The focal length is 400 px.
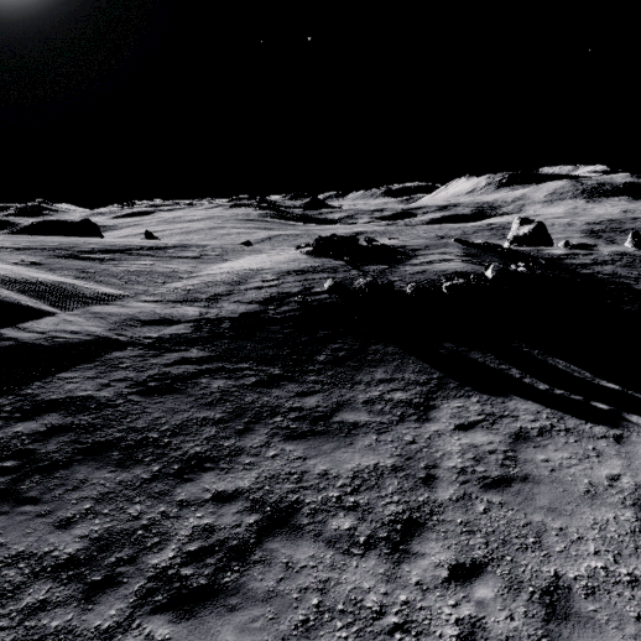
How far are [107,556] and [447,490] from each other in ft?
19.4

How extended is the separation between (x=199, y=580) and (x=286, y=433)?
383 centimetres

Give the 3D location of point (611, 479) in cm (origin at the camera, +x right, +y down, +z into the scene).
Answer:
(565, 311, 795)

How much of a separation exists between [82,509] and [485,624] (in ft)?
20.9

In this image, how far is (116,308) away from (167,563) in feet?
40.8

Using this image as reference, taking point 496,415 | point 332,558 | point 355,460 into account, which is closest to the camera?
point 332,558

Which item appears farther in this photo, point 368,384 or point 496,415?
point 368,384

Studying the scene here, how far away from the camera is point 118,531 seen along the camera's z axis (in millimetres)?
6200

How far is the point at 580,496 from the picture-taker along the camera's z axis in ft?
24.6

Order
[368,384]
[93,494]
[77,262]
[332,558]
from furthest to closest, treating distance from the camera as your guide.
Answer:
[77,262]
[368,384]
[93,494]
[332,558]

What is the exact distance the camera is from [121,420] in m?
8.87

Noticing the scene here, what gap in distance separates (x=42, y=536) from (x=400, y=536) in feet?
18.6

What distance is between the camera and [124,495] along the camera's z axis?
6.90 metres

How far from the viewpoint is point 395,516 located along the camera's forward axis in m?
6.95

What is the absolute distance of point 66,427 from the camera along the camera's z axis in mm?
8386

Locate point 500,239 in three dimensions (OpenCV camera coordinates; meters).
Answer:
(31.67, -14.24, 71.90)

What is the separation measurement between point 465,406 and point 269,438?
208 inches

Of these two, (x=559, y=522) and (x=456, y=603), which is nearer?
(x=456, y=603)

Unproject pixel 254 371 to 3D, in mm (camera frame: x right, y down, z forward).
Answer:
(-2027, 1570, 11895)

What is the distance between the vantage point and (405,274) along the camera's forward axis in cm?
1939

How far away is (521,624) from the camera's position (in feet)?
17.3

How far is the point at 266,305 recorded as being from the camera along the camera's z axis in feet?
56.2

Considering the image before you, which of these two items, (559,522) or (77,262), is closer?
(559,522)
